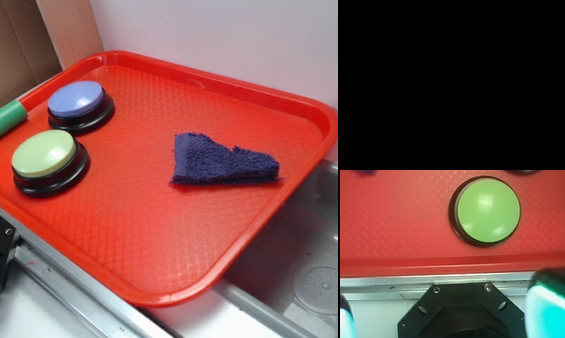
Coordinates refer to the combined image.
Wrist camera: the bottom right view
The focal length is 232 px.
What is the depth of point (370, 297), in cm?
28.3
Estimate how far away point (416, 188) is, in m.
0.29
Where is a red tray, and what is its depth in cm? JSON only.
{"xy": [370, 241], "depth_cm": 28.6}
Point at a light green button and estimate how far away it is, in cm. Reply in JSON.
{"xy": [486, 210], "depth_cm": 25.8}
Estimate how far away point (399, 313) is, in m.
0.28
